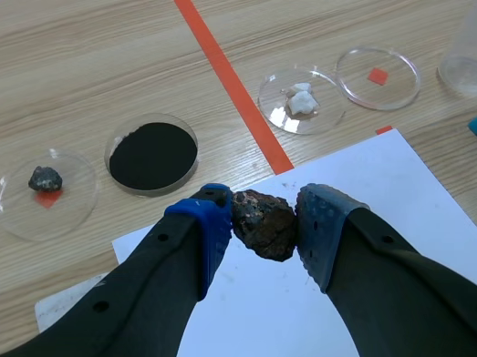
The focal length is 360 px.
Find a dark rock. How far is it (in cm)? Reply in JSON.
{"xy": [264, 219], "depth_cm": 14.0}
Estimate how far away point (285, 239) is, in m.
0.14
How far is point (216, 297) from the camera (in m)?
0.29
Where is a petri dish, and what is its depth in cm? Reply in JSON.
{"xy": [35, 216], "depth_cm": 32.1}
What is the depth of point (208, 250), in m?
0.12
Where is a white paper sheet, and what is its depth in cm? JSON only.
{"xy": [268, 349], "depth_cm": 27.1}
